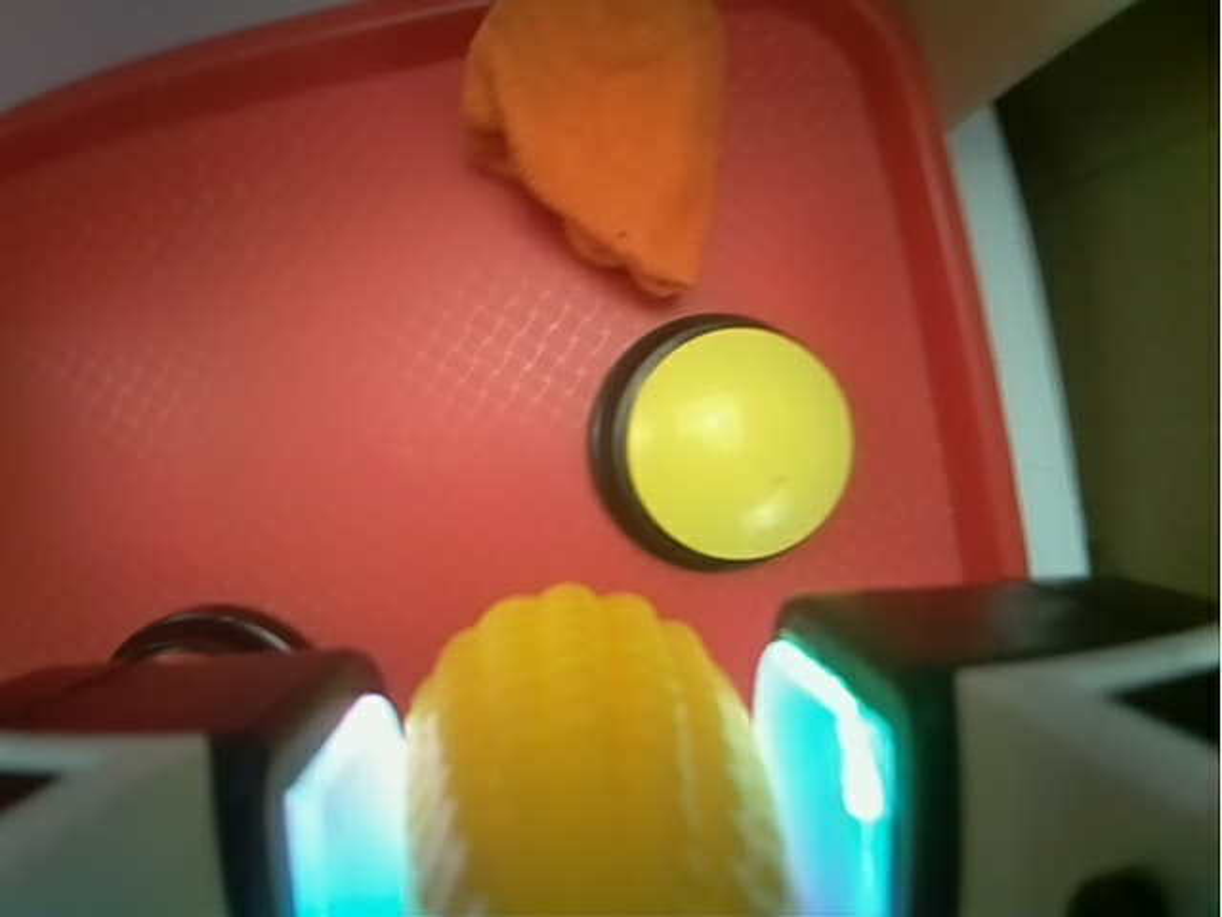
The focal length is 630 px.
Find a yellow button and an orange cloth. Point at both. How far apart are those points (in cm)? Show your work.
Yellow button: at (739, 428), depth ≈ 18.5 cm
Orange cloth: at (592, 96), depth ≈ 18.1 cm
Offset in the image plane ≈ 10.7 cm
Depth offset = 18.5 - 18.1 = 0.4 cm
Straight-line distance = √(offset in the image plane² + depth offset²) = √(10.7² + 0.4²) = 10.7 cm
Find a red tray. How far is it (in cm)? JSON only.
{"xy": [308, 352], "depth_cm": 21.4}
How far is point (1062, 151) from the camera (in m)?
0.224
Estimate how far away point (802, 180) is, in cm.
22.4
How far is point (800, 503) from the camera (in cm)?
18.8
